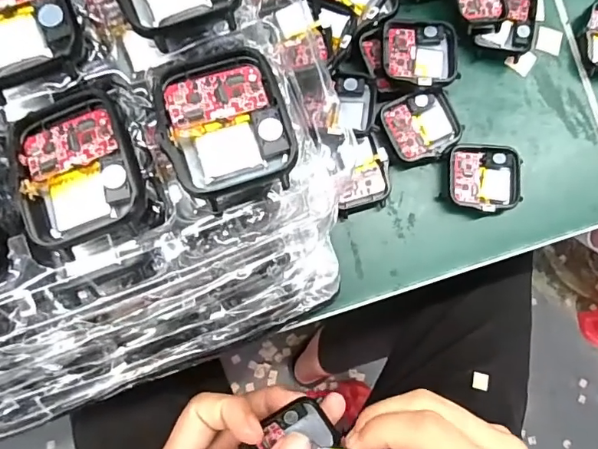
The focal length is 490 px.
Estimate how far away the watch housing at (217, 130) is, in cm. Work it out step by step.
Edge pixels: (201, 60), (247, 201)
True size ≈ 4.6 cm
Apparent size = √((247 − 201)² + (201 − 60)²) = 148 px
Depth = focal length × true size / apparent size = 490 × 4.6 / 148 = 15.2 cm
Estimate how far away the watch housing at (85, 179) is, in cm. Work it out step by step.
Edge pixels: (53, 104), (96, 235)
True size ≈ 4.2 cm
Apparent size = √((96 − 53)² + (235 − 104)²) = 138 px
Depth = focal length × true size / apparent size = 490 × 4.2 / 138 = 14.9 cm
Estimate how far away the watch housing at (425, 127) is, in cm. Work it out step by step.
Edge pixels: (405, 95), (436, 159)
True size ≈ 4.1 cm
Apparent size = √((436 − 405)² + (159 − 95)²) = 71 px
Depth = focal length × true size / apparent size = 490 × 4.1 / 71 = 28.3 cm
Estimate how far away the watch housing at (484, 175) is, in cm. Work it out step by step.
Edge pixels: (448, 177), (520, 177)
True size ≈ 4.2 cm
Apparent size = 520 − 448 = 72 px
Depth = focal length × true size / apparent size = 490 × 4.2 / 72 = 28.6 cm
